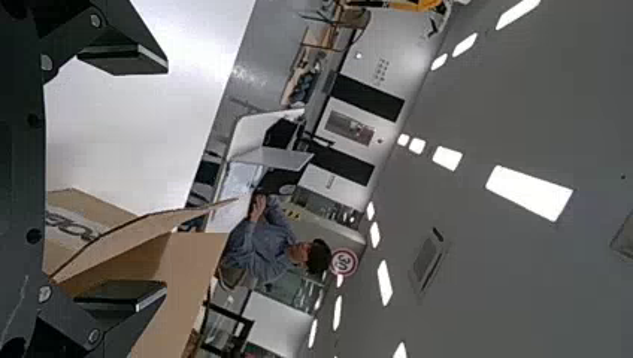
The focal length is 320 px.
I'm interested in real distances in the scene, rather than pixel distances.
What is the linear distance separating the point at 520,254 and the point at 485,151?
5.328ft

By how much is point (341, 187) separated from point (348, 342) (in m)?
4.51

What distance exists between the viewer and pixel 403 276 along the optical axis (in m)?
4.79

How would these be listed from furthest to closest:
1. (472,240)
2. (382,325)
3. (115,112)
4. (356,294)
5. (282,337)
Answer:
1. (282,337)
2. (356,294)
3. (382,325)
4. (472,240)
5. (115,112)

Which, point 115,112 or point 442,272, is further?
point 442,272

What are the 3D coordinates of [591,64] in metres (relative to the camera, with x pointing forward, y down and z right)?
(2.628, -0.926, 2.254)

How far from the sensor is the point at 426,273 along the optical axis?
160.94 inches

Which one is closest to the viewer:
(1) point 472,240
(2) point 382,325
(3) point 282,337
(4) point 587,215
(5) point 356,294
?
(4) point 587,215

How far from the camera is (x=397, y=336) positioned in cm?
418.3

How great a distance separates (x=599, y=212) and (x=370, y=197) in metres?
7.59

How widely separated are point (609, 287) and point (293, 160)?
1926mm

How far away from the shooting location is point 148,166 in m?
0.45

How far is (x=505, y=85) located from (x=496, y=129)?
66.3cm

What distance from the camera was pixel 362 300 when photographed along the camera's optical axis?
644.3cm

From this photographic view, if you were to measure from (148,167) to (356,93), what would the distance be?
899.9cm

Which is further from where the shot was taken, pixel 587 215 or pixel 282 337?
pixel 282 337

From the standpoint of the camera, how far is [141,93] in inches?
15.24

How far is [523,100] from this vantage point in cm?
345.4

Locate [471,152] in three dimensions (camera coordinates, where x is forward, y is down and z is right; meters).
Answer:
(4.221, -0.322, 2.016)

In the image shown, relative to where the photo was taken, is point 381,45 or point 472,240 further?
point 381,45

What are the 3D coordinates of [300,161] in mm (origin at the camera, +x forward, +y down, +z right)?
(1203, -58, -61)

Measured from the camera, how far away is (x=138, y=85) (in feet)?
1.24

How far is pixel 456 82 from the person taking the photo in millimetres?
6056
